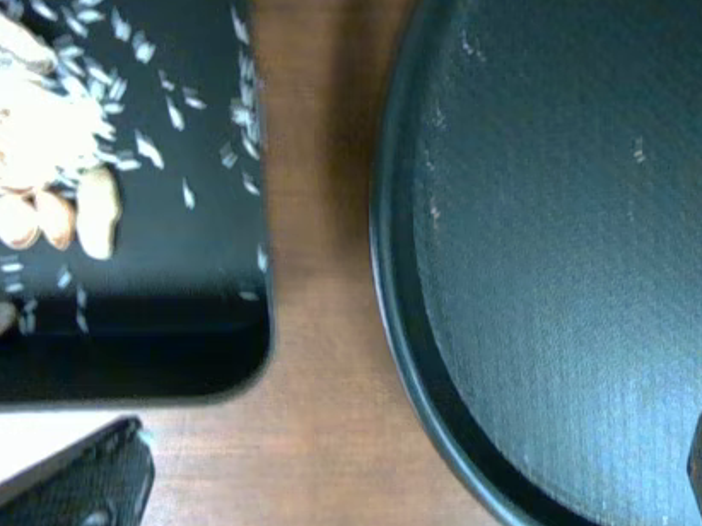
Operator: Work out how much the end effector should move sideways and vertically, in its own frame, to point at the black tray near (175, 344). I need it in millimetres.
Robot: left 93, down 51
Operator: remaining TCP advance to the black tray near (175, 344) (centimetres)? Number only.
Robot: 9.9
